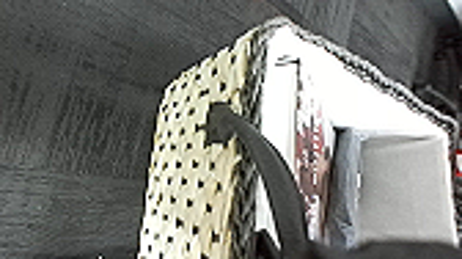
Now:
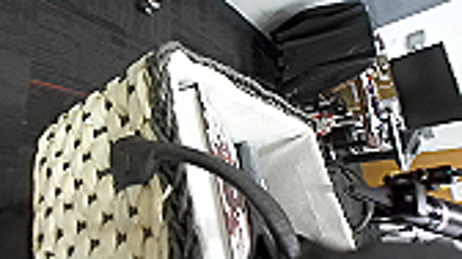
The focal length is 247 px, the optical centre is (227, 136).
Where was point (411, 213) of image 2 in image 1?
out of view
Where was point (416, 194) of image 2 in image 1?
out of view
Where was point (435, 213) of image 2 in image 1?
out of view
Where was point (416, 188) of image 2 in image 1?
out of view
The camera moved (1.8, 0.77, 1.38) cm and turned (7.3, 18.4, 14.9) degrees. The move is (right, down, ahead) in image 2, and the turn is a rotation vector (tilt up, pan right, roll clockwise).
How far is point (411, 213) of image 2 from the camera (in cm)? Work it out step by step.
Match in image 1: out of view, so can't triangulate
Depth ≈ 36.9 cm
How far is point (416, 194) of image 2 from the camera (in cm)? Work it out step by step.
Match in image 1: out of view, so can't triangulate
Depth ≈ 36.9 cm
